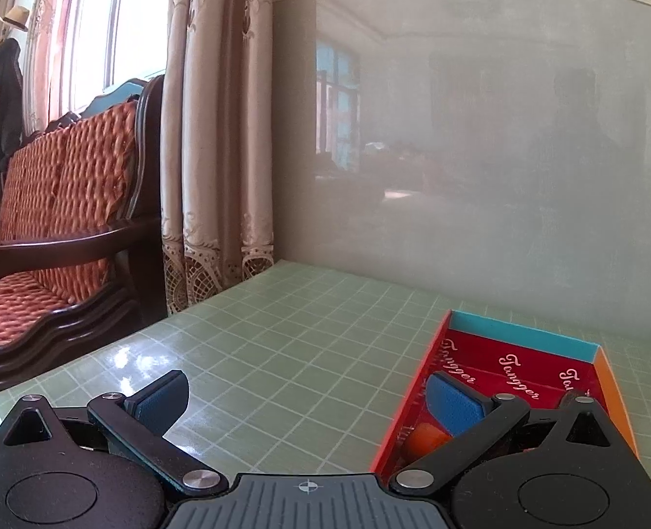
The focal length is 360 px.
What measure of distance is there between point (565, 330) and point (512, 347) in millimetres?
176

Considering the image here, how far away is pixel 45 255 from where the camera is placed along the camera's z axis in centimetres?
47.0

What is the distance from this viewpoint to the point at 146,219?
656mm

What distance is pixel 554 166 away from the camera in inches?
17.45

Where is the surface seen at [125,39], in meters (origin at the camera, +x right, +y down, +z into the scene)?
(-0.728, -0.860, 1.015)

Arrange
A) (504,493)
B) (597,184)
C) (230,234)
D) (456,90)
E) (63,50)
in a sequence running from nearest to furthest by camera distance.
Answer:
(504,493), (597,184), (456,90), (230,234), (63,50)

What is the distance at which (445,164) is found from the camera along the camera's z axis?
52.8 centimetres

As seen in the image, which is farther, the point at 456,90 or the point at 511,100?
the point at 456,90

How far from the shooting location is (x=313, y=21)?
57.0 centimetres

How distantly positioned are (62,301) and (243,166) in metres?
0.657

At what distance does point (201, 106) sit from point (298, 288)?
0.346 meters

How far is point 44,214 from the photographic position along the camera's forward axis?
0.919 metres

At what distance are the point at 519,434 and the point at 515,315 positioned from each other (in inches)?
17.40

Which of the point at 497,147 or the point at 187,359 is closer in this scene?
the point at 187,359

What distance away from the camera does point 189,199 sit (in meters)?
0.588

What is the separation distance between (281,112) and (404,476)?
2.231 ft

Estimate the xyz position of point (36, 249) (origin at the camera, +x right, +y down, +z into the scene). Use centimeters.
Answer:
(-46.7, -3.2, 45.5)

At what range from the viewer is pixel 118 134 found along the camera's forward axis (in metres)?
0.696

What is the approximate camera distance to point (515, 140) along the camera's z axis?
46.5 cm

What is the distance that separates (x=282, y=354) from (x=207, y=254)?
1.060ft

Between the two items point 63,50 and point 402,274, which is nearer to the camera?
point 402,274

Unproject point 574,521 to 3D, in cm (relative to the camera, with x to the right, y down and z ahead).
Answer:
(4.4, 4.2, 3.9)

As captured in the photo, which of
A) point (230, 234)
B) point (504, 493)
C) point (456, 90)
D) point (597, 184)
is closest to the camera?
point (504, 493)
